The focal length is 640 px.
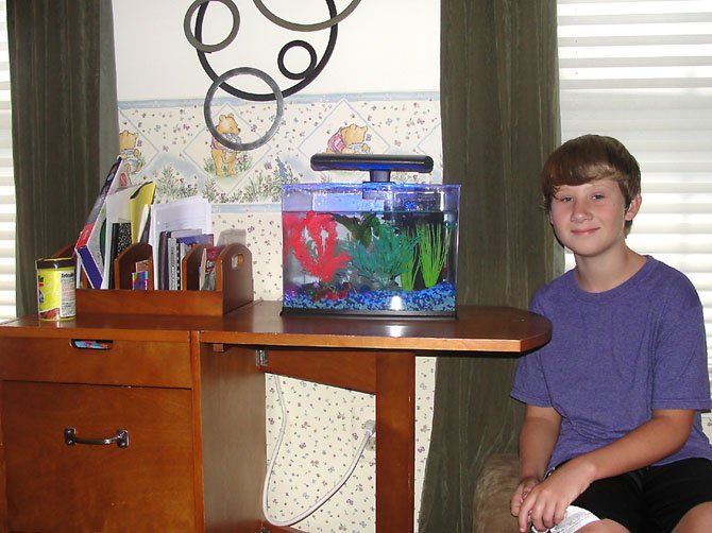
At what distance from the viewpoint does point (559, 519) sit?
117 centimetres

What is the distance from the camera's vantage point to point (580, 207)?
139 cm

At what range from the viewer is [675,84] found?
1739 millimetres

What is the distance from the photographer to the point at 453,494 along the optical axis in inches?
68.5

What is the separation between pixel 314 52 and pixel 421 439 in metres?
1.15

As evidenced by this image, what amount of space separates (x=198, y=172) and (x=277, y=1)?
1.77 feet

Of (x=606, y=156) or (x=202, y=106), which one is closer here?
(x=606, y=156)

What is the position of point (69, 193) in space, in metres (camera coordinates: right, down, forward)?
(-0.84, -0.21, 1.87)

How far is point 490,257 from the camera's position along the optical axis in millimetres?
1692

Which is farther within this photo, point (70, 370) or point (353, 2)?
point (353, 2)

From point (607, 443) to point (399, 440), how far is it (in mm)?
476

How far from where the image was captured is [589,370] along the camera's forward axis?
1.40m

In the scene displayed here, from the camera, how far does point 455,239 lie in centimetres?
146

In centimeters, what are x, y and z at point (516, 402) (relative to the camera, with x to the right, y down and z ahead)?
(43, 36, 169)

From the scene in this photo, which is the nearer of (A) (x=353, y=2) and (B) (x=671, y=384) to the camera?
(B) (x=671, y=384)

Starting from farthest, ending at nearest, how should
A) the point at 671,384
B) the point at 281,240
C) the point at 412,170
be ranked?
the point at 281,240 → the point at 412,170 → the point at 671,384

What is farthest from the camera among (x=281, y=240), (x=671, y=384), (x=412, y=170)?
(x=281, y=240)

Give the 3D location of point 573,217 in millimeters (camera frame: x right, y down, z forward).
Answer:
(474, -108, 1396)

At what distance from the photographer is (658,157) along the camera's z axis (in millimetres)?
1762

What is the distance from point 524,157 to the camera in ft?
5.43

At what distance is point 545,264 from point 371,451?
743 millimetres

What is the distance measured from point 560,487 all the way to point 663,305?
0.45 m

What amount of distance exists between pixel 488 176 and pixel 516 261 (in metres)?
0.24
